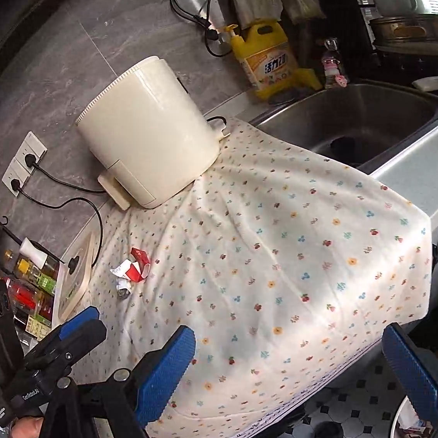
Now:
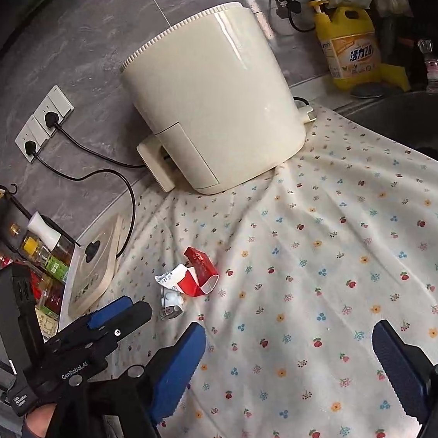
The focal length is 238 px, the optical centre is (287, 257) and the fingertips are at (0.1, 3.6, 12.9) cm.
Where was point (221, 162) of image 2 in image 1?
[155, 184]
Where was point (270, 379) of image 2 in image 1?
[173, 326]
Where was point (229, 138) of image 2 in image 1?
[155, 165]
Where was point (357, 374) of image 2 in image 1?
[218, 317]
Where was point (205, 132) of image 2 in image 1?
[140, 164]
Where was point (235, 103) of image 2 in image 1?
[156, 139]
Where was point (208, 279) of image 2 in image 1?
[144, 267]
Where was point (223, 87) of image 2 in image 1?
[146, 129]
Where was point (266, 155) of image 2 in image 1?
[186, 173]
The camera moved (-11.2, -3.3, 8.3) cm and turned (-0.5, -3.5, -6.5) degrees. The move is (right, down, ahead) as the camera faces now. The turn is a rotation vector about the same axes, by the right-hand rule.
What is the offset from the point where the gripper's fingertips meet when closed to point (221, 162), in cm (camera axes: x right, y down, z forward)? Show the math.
Same point in image 1: (155, 184)
Lens distortion: too large to triangulate
Depth ~ 29.3 cm
Right of the camera ~ -8.8 cm
Down from the camera ~ -12.7 cm
From the fingertips = (right, down, depth) - fingertips = (-8.8, -12.7, 29.3) - (0.1, 3.6, 12.9) = (-8.9, -16.3, 16.4) cm
Between the fingers? no
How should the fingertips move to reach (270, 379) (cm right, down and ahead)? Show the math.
Same point in image 1: (173, 326)
Lens distortion: too large to triangulate
Depth ~ 17.0 cm
Right of the camera ~ -1.3 cm
Down from the camera ~ 9.6 cm
From the fingertips = (right, down, depth) - fingertips = (-1.3, 9.6, 17.0) - (0.1, 3.6, 12.9) = (-1.4, 6.0, 4.1) cm
Between the fingers? no
